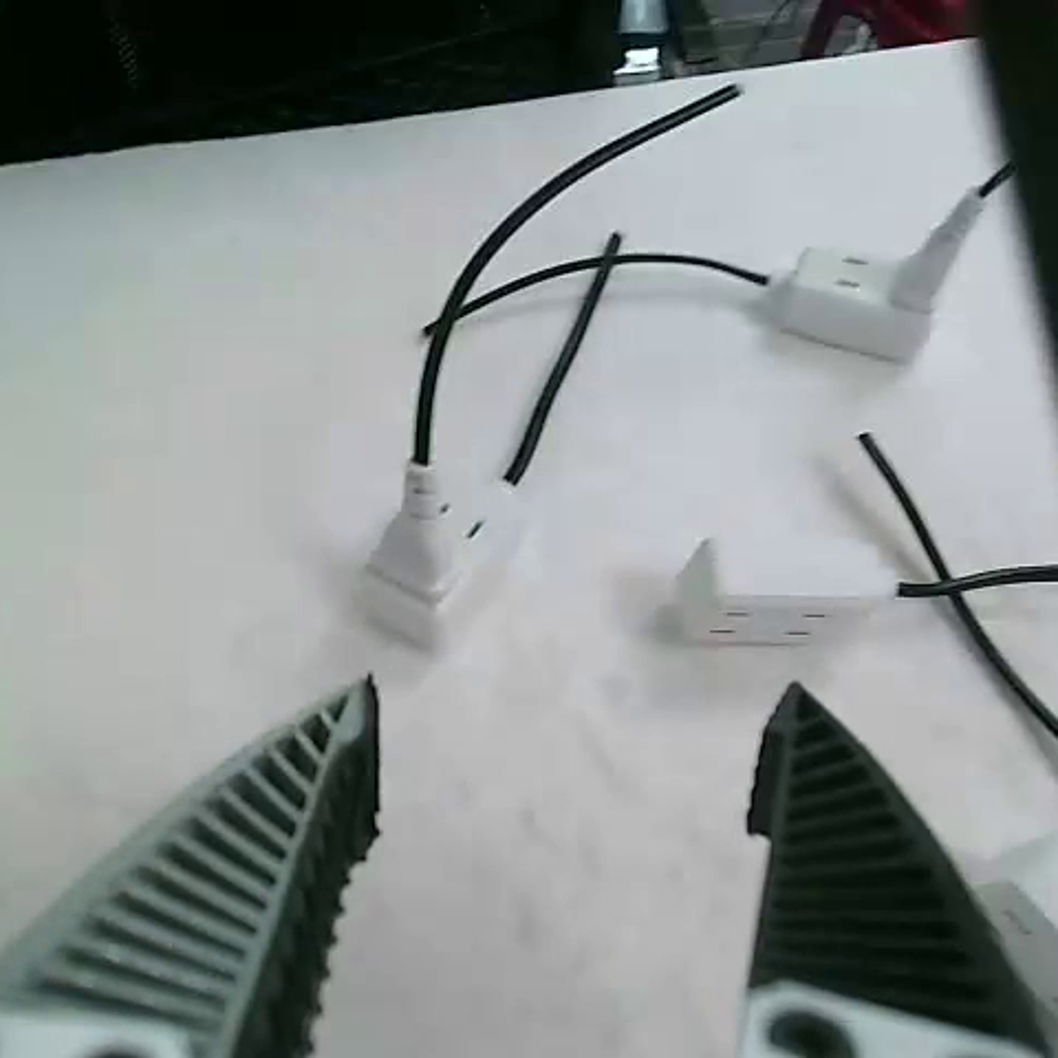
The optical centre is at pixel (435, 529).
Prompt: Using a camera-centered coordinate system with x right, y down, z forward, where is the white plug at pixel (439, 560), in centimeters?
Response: 0.0, 0.8, 31.2

